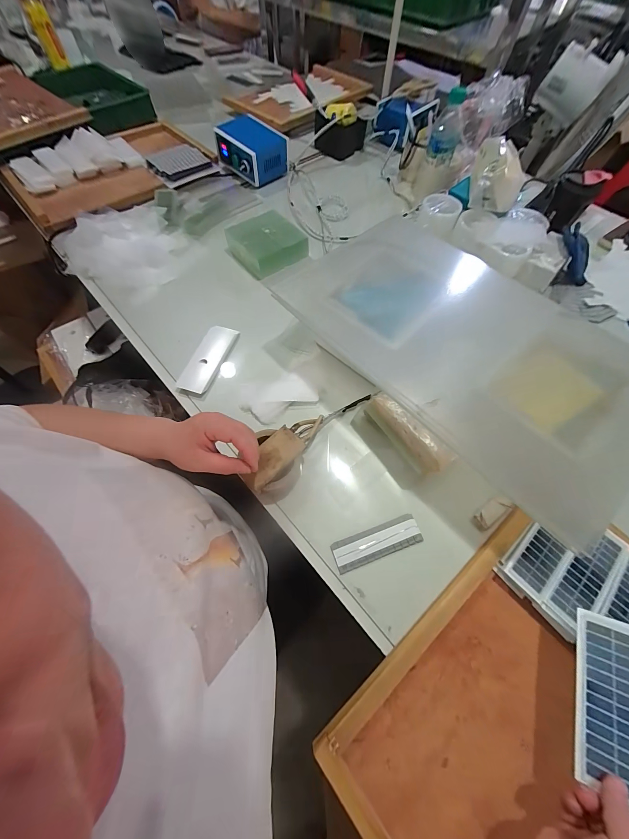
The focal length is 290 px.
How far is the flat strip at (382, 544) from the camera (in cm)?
42.1
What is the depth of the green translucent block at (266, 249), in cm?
68.6
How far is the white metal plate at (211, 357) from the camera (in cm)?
55.5
